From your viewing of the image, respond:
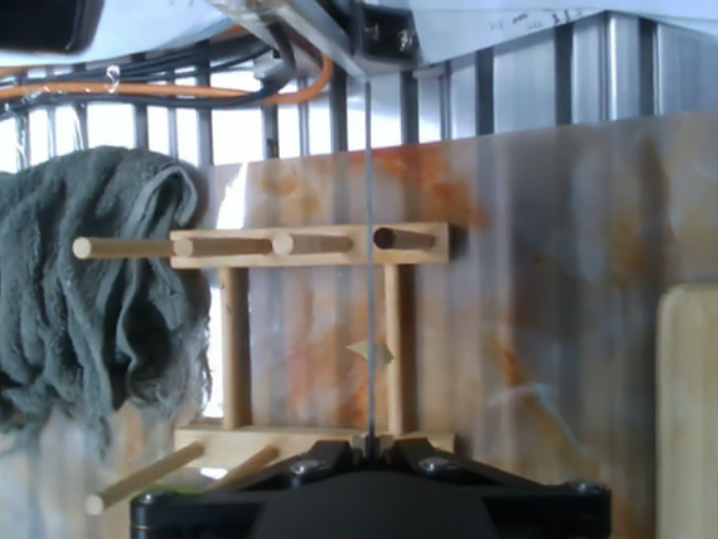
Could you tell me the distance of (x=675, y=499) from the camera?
12.30 inches

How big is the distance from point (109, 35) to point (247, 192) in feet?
0.39

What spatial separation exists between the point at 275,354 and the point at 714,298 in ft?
0.74

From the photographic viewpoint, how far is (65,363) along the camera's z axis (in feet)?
1.25

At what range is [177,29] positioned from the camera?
14.55 inches

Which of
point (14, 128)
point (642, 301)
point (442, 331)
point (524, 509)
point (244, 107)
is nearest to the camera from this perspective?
point (524, 509)

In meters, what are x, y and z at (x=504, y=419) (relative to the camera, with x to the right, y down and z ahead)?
(0.076, 0.078, 0.349)

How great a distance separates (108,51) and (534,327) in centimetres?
28.0

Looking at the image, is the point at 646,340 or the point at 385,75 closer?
the point at 646,340

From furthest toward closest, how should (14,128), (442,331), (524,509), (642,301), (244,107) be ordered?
(14,128), (244,107), (442,331), (642,301), (524,509)

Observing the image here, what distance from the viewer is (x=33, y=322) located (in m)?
0.37

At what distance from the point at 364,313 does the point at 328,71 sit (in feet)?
0.42

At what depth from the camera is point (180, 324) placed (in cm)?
38.4

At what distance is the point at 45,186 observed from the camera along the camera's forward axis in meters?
0.38

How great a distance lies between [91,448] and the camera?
411 millimetres

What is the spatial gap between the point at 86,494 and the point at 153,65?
0.26 metres

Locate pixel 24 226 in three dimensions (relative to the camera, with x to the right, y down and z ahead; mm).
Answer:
(-180, -23, 373)

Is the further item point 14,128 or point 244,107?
point 14,128

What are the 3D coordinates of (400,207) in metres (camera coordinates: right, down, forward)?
(0.022, -0.033, 0.359)

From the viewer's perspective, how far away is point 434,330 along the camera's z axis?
35.7cm

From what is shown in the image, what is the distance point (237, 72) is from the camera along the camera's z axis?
0.38m

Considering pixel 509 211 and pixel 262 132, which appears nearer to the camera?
pixel 509 211
